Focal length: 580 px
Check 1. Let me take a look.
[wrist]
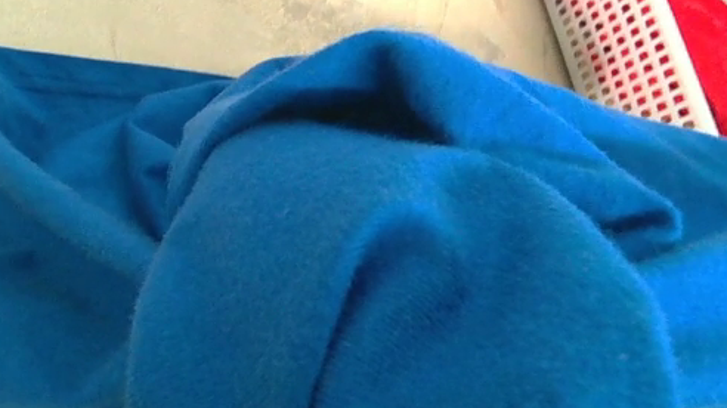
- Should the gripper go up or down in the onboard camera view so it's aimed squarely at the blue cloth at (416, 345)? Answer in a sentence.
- The answer is up.
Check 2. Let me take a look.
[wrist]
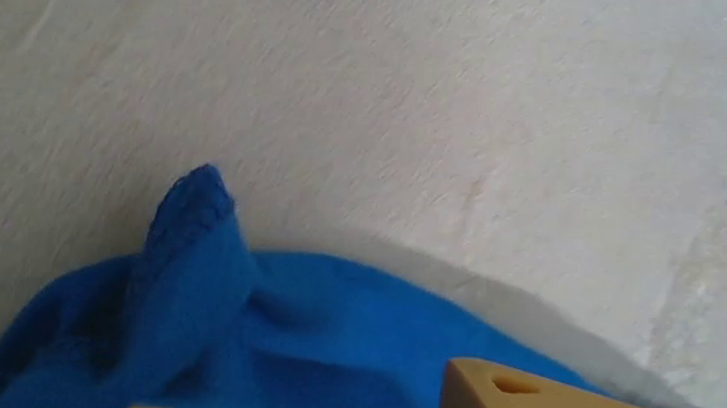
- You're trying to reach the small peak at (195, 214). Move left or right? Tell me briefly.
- Left, I think.
